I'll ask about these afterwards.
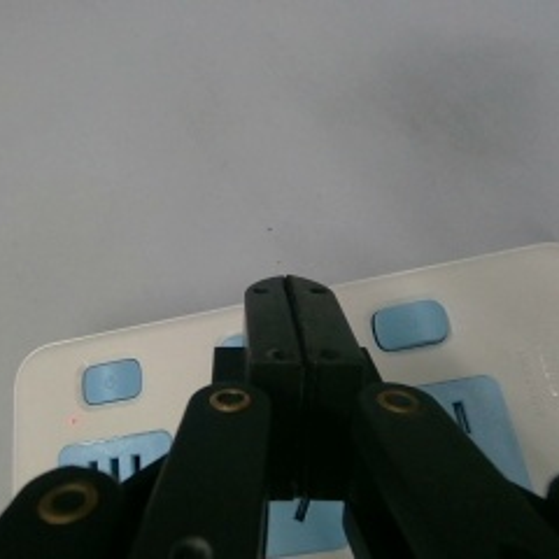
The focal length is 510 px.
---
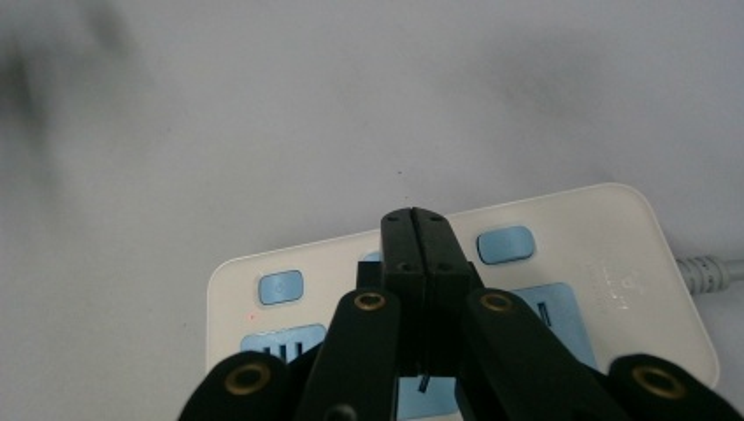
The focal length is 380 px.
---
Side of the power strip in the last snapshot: right.
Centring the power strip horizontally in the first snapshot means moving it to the left.
